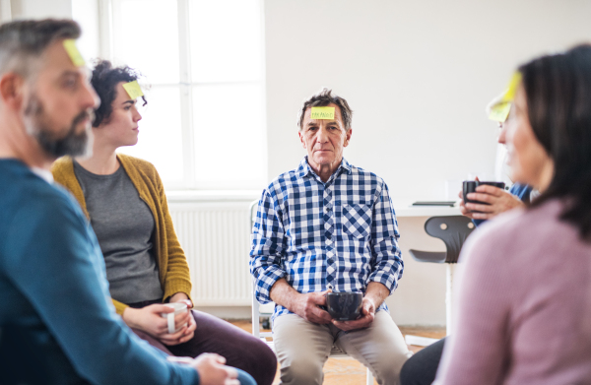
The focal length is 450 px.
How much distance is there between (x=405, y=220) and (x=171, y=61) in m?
2.14

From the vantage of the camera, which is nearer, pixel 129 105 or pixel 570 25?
pixel 129 105

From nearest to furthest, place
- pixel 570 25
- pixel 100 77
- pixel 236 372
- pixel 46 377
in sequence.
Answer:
pixel 46 377
pixel 236 372
pixel 100 77
pixel 570 25

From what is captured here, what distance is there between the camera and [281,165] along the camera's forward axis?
3.18m

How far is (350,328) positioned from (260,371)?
1.12 feet

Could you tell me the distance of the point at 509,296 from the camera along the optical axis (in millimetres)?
629

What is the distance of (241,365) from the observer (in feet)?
4.58

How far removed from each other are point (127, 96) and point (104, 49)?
2261 millimetres

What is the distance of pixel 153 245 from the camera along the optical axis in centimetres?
155

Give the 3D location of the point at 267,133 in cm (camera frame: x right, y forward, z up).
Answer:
(-20, 318, 41)

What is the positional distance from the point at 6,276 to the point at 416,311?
9.36 feet

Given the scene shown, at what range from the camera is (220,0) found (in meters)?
3.46

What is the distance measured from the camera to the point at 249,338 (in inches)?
57.4

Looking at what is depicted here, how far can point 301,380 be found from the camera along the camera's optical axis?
1432 mm

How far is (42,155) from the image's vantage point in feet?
2.78

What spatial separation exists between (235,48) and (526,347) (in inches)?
128

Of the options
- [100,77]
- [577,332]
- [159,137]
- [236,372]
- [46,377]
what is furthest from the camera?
[159,137]

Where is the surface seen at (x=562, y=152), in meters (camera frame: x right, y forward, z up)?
(0.39, 0.65, 0.06)

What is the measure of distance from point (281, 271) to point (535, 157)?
119cm

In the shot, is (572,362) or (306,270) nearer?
(572,362)

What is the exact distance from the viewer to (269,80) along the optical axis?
3.16 m

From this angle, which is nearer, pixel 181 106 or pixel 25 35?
pixel 25 35

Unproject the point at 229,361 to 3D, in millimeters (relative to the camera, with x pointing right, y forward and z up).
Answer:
(-202, 1397, -522)
